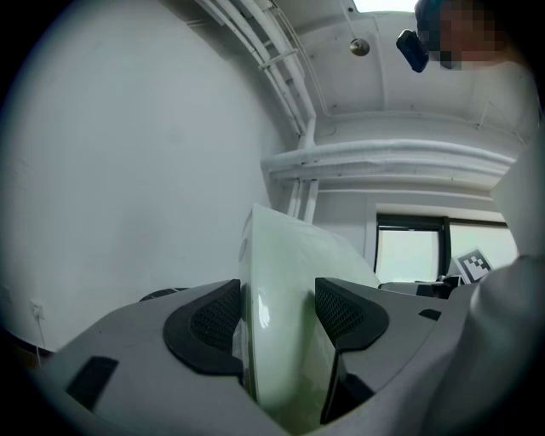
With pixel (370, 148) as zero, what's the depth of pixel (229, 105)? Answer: Pixel (229, 105) is 12.7 centimetres farther back.
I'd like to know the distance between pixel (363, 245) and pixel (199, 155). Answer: About 150.7 centimetres.
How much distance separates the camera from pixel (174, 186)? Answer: Pixel (174, 186) sits about 66.2 centimetres away.
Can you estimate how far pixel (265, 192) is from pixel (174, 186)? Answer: Looks like 90.6 centimetres.
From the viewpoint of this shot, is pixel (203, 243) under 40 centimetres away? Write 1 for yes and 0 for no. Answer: 0
